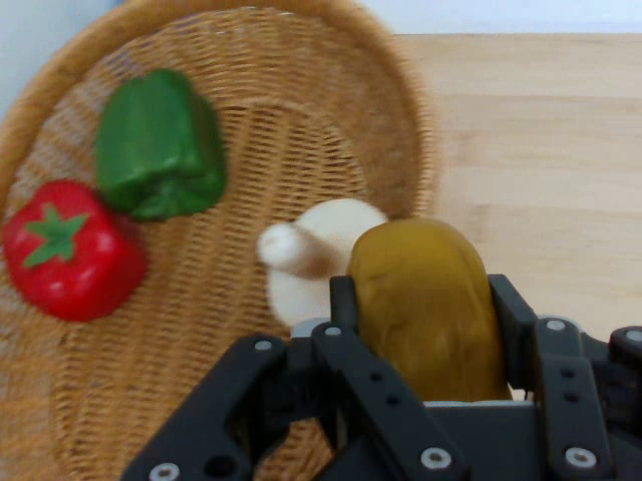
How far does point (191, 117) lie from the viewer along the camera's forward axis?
13.75 inches

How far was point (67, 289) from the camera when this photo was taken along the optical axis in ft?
1.083

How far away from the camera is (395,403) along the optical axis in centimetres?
11.0

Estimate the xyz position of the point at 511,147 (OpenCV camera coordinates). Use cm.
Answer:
(11.4, -5.5, 36.6)

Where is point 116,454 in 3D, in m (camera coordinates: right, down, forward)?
(-0.120, 0.126, 0.358)

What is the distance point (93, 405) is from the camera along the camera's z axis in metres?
0.370

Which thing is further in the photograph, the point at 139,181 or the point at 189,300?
the point at 189,300

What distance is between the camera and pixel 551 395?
0.110 meters

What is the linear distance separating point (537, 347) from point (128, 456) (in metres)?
0.293

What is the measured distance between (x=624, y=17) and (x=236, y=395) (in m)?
0.364

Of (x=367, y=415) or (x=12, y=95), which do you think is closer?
(x=367, y=415)

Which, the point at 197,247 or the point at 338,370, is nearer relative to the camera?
the point at 338,370

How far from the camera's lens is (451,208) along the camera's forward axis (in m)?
0.363

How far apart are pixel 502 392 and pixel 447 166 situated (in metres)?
0.228

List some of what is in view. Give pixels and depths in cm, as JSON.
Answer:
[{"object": "yellow-brown potato", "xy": [428, 306], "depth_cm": 17.0}, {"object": "green pepper", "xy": [159, 144], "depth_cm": 33.9}, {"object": "pale mushroom", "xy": [316, 255], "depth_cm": 28.9}, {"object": "wooden cutting board", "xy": [541, 159], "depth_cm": 36.0}, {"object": "red pepper", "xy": [70, 251], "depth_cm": 33.2}, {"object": "wicker basket", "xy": [240, 60], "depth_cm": 40.3}]

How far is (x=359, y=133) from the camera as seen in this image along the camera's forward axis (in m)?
0.380

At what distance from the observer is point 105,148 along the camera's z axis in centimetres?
34.6

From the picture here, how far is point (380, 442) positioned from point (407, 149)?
24.8 centimetres
